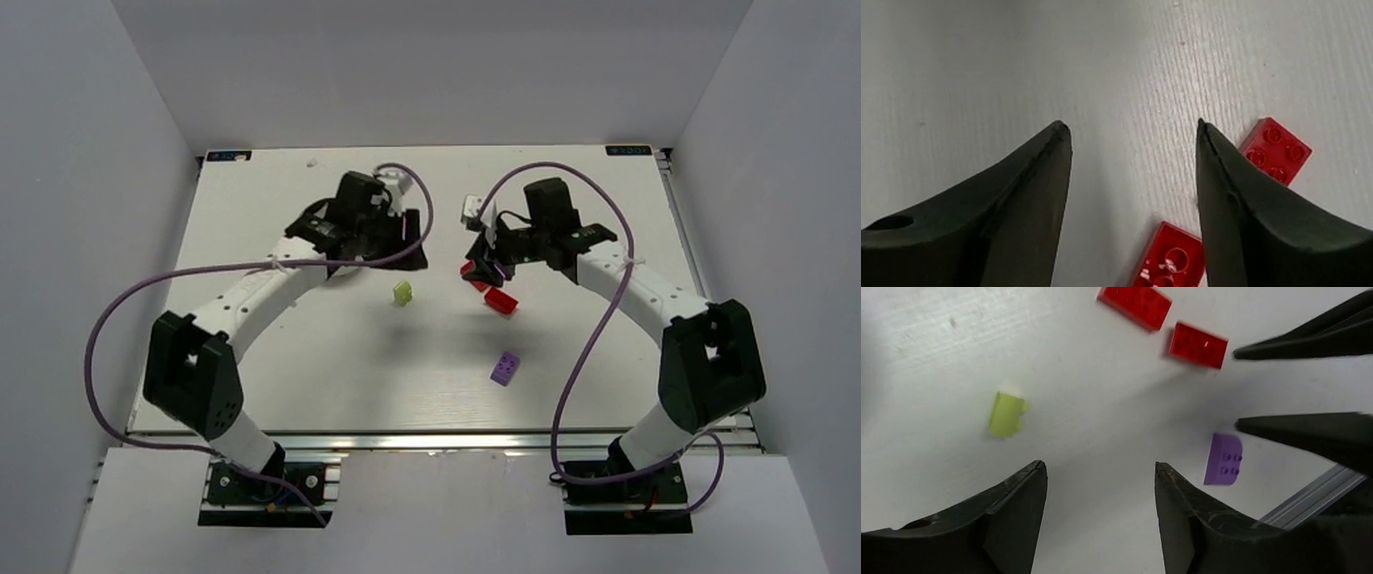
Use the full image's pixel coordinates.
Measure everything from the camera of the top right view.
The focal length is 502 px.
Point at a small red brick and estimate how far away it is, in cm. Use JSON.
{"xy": [1276, 152], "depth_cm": 28.0}
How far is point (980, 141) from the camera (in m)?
0.287
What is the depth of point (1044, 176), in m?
0.113
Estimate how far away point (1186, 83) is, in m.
0.301
